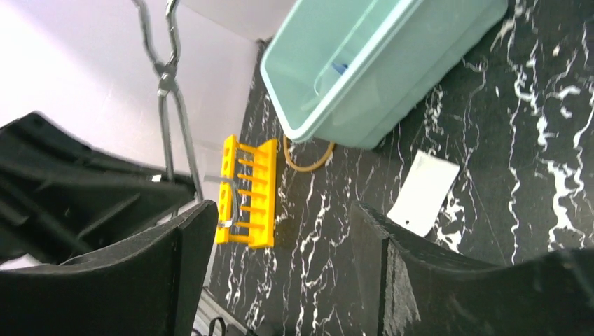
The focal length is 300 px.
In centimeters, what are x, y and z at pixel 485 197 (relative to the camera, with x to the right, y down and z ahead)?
(20.1, 2.8, 32.2)

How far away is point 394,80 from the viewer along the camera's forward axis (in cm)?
35.2

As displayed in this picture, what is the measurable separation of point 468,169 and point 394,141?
4.49 inches

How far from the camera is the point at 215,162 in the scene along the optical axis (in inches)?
34.13

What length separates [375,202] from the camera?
0.435 m

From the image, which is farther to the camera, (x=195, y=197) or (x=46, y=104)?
(x=46, y=104)

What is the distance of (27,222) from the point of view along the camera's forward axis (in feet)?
0.625

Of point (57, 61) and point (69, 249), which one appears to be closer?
point (69, 249)

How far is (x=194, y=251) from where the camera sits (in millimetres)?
118

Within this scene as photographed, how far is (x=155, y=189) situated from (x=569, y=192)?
347 mm

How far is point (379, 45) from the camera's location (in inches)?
11.78

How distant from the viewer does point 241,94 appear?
914 mm

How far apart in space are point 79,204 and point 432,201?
1.145 ft

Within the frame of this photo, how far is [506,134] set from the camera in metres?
0.319

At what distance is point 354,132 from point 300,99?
0.387 ft

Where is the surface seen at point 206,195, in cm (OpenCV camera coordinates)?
(-25.5, 6.9, 85.4)

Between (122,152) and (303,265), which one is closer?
(303,265)
